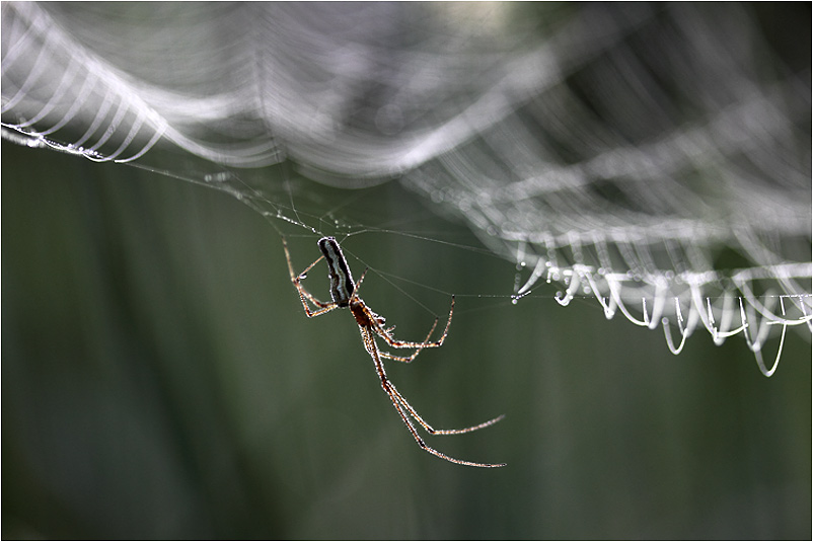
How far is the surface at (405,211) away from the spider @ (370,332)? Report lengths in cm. 3.6 centimeters
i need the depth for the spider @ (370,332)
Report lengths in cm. It's roughly 8.3 centimeters from the lens.
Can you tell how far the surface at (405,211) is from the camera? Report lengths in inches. About 4.5 inches.
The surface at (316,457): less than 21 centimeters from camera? Yes
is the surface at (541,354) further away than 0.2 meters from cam No
